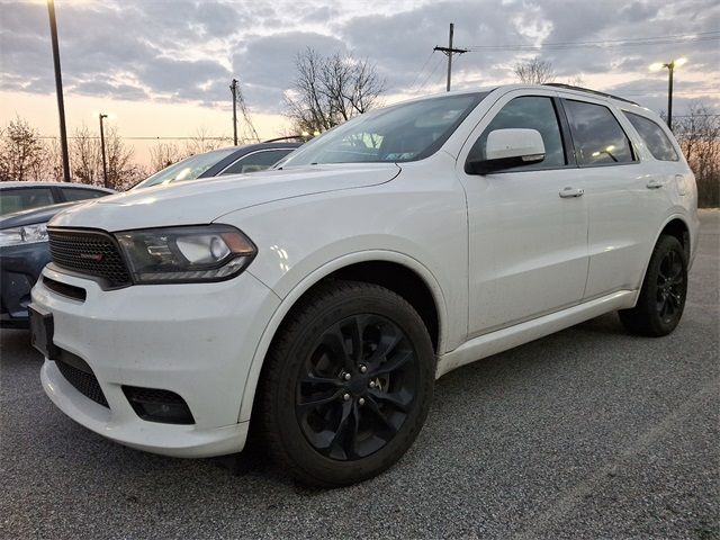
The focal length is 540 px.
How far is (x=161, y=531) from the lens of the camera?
6.10 ft

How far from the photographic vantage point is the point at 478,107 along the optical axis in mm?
2762

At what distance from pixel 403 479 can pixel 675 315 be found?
307 centimetres

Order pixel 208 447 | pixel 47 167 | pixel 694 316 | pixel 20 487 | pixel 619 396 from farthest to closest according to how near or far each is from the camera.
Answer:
1. pixel 47 167
2. pixel 694 316
3. pixel 619 396
4. pixel 20 487
5. pixel 208 447

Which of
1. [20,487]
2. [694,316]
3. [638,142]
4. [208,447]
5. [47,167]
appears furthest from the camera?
[47,167]

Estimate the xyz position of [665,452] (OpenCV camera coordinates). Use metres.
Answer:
(1.32, 0.79, 2.33)

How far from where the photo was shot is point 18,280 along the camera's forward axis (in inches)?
144

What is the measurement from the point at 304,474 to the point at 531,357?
2.19 meters

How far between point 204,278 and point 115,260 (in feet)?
1.19

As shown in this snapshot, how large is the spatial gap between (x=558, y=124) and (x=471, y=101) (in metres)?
0.72

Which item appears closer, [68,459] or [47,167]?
[68,459]

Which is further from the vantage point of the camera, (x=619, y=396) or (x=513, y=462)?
(x=619, y=396)

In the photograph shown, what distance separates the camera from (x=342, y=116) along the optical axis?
1535 inches

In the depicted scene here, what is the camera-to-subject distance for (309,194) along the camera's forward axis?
2.03 m

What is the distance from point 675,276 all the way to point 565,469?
2.61m

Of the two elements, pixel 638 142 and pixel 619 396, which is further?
pixel 638 142

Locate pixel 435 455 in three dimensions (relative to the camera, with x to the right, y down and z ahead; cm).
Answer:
(33, 81, 236)

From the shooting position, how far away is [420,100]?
320cm

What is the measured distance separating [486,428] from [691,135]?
33.6 metres

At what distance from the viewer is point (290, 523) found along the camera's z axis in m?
1.90

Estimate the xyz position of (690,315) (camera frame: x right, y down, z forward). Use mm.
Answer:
(2950, 407, 4824)

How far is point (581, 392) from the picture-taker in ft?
10.00

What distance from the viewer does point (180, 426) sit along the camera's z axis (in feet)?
5.92
